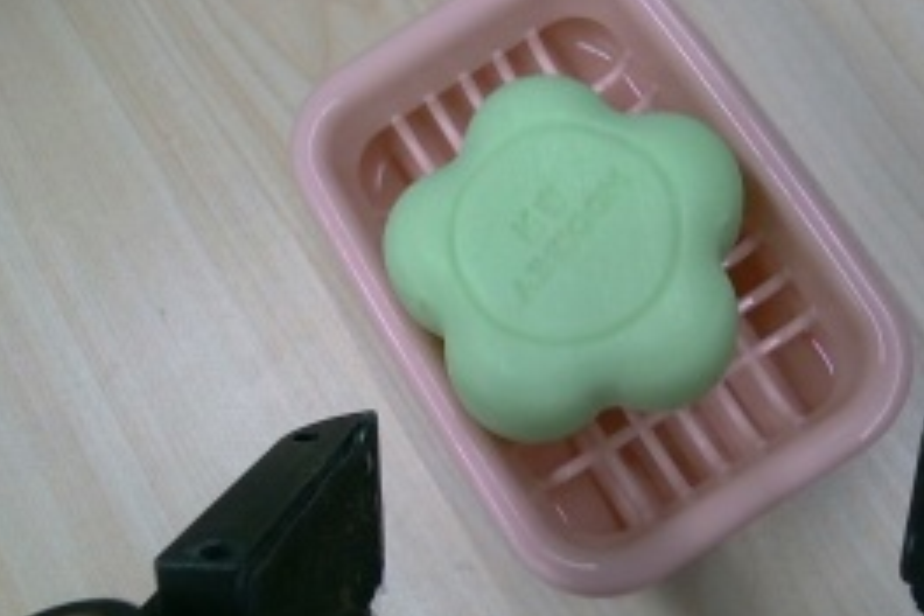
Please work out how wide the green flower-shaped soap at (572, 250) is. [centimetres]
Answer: Around 6.1 centimetres, I'd say.
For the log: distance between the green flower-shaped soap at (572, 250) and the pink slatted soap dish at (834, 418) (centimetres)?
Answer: It's about 5.8 centimetres.
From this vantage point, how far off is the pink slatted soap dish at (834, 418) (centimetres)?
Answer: That's 14.0 centimetres.
